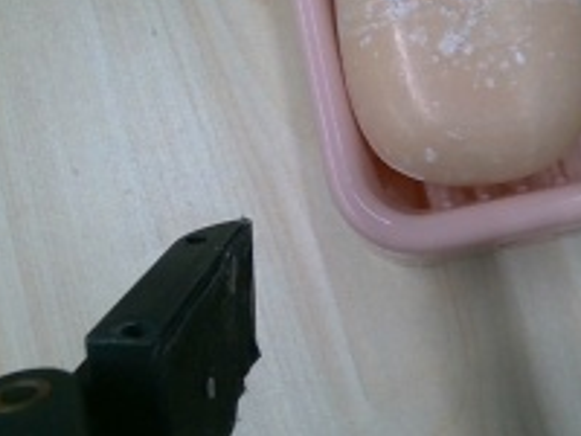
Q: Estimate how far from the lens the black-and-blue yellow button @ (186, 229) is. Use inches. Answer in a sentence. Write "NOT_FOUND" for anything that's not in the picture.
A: NOT_FOUND
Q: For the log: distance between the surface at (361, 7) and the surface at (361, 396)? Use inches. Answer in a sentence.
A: The direct distance between the surface at (361, 7) and the surface at (361, 396) works out to 3.8 inches.
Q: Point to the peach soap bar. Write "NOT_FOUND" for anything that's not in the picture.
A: (469, 10)
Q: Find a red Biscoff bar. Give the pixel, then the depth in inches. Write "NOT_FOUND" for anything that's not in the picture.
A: NOT_FOUND
